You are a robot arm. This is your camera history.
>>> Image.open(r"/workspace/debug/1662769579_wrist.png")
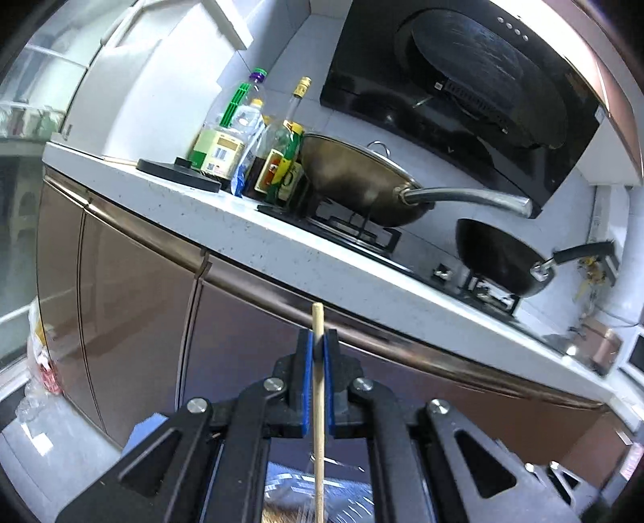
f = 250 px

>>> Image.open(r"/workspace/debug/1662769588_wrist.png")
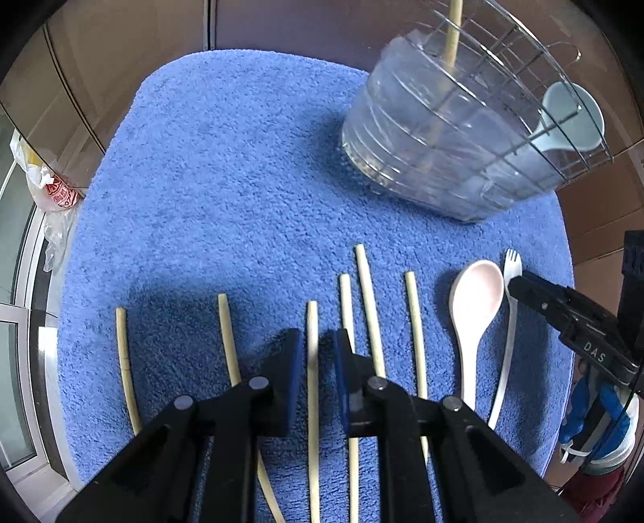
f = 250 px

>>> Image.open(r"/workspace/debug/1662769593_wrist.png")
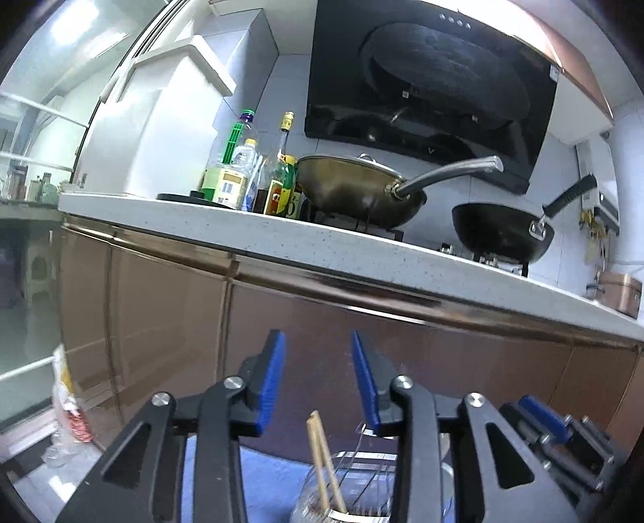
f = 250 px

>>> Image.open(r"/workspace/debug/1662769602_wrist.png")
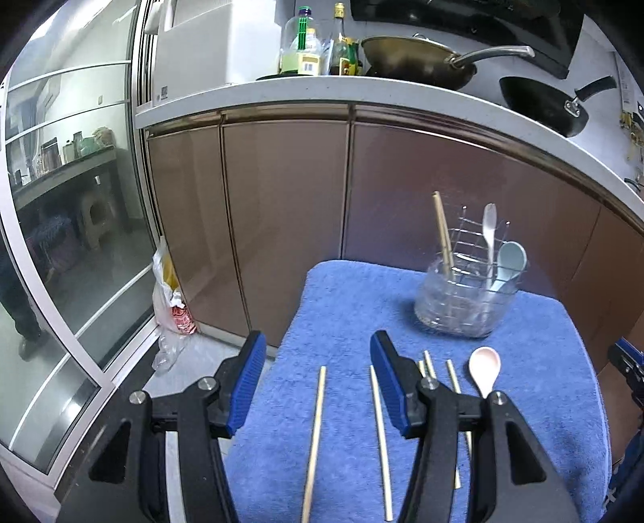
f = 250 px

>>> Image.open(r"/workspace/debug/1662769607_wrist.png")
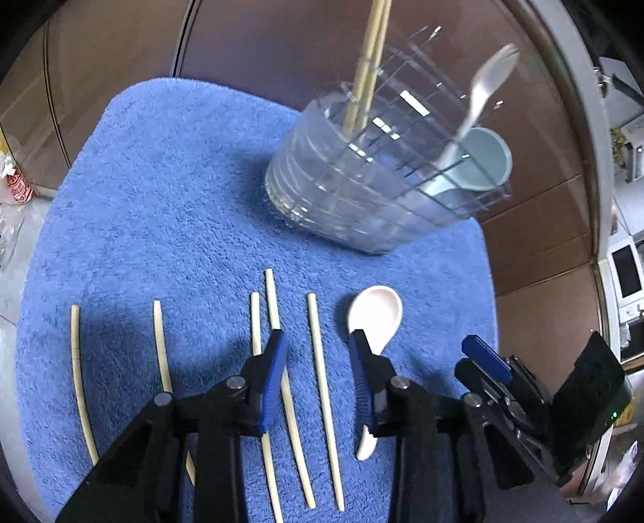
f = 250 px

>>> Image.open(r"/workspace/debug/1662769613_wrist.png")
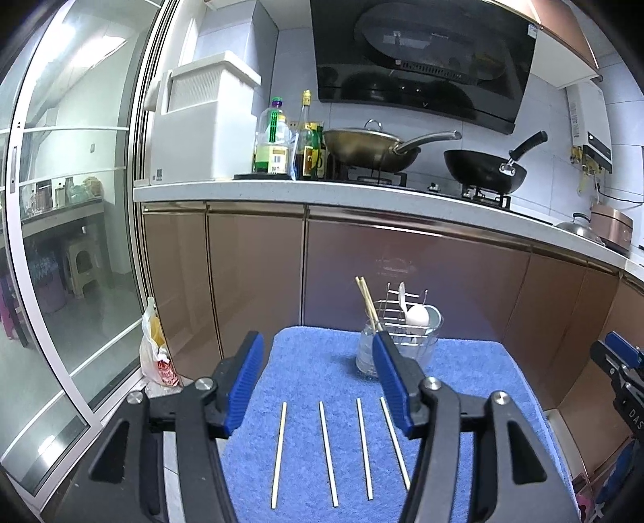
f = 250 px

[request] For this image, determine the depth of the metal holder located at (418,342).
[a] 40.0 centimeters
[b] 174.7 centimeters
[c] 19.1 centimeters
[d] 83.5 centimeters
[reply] a
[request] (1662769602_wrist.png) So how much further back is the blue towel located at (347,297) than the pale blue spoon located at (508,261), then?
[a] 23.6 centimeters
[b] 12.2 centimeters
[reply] b
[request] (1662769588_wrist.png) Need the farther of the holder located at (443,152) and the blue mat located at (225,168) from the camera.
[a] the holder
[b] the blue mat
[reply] b
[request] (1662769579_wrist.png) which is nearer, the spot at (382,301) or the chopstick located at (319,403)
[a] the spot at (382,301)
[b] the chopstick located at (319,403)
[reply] b
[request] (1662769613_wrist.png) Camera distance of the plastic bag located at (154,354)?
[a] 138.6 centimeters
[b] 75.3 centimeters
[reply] b
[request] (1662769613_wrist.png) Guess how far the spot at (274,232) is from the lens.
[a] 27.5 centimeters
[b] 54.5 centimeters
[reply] b
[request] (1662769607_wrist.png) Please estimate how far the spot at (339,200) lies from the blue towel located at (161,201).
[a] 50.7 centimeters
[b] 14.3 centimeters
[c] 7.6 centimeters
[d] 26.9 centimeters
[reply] b
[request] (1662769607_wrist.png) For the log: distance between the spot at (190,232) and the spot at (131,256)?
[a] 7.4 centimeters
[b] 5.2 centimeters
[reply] b
